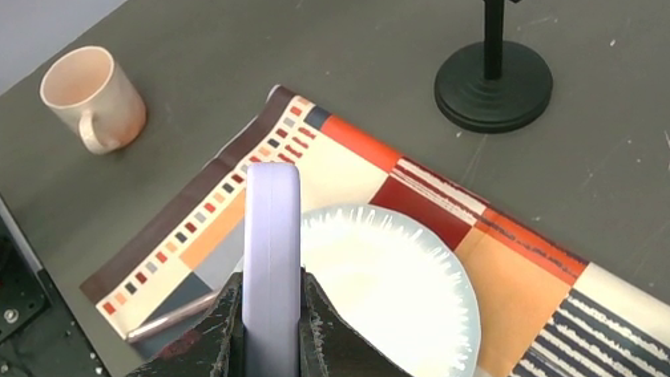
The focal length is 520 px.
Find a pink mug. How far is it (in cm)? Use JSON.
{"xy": [87, 89], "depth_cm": 59.5}
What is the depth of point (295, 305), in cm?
10.7
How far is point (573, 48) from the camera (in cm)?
53.2
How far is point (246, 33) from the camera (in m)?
0.660
